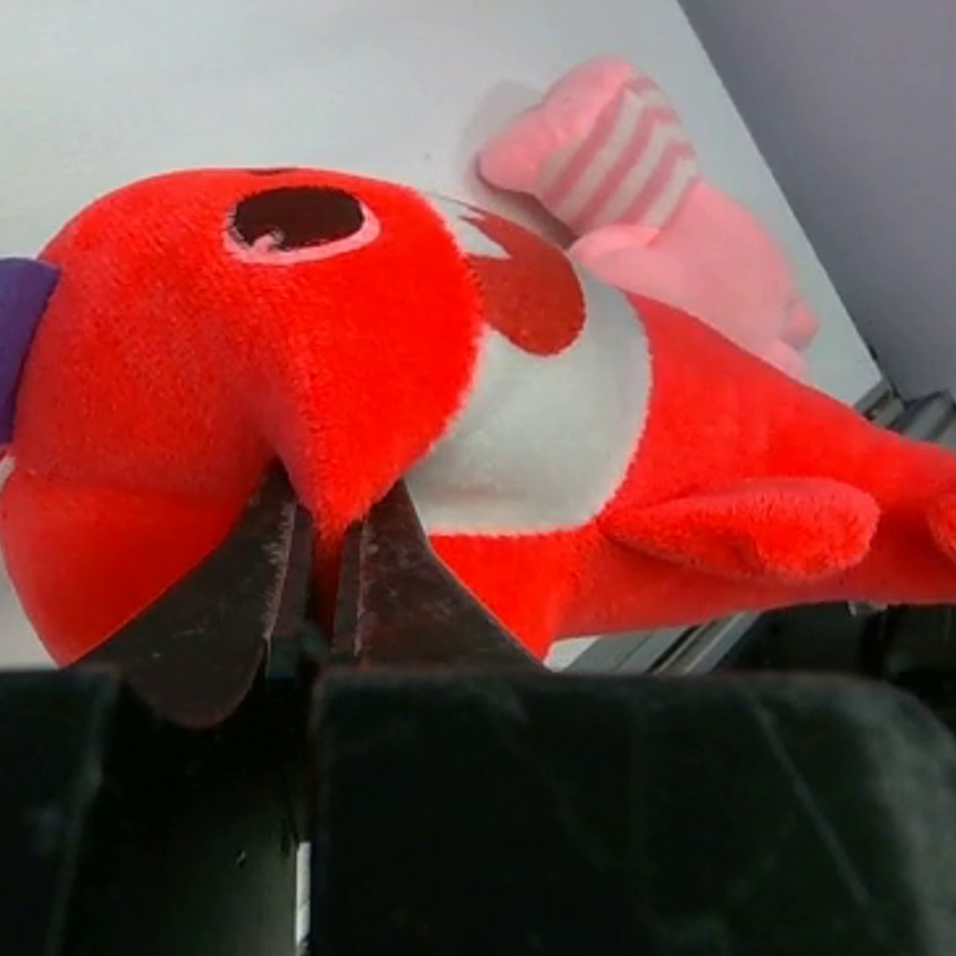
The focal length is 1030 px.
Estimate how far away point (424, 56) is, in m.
0.530
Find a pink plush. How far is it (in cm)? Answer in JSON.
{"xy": [602, 153], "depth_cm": 49.0}
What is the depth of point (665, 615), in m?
0.180
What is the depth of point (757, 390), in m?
0.192
